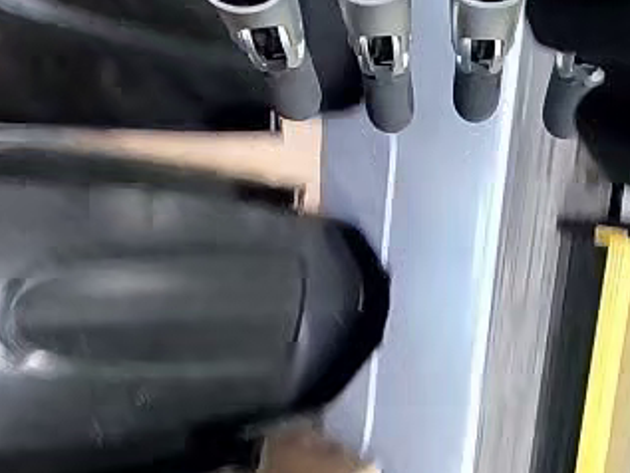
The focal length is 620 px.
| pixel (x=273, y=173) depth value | 36.0 centimetres |
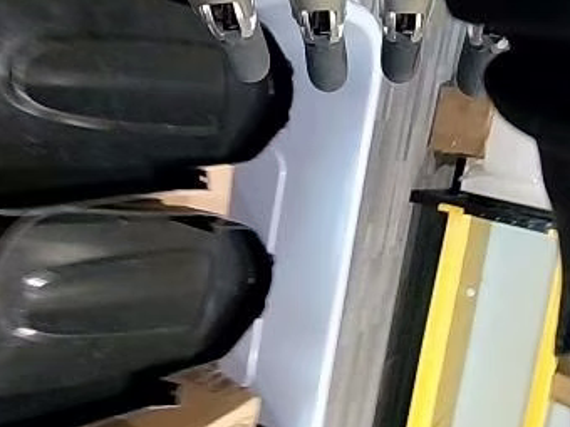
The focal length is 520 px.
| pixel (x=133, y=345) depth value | 42.7 centimetres |
